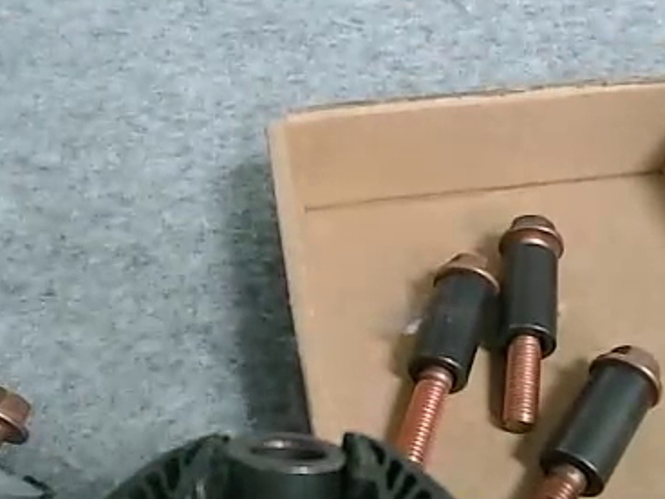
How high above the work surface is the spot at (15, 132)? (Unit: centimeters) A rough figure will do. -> Around 0 centimetres
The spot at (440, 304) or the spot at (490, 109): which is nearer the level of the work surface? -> The spot at (440, 304)
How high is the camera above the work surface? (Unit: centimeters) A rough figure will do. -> Around 20 centimetres
